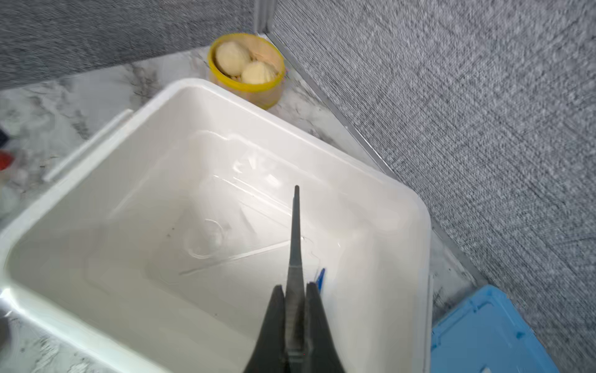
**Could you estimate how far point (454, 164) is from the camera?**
That's 15.9 inches.

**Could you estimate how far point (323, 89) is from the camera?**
That's 22.8 inches.

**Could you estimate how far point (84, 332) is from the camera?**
That's 5.3 inches.

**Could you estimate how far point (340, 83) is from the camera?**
That's 21.0 inches.

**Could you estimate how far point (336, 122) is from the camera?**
That's 20.1 inches.

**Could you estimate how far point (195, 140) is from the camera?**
That's 11.6 inches.

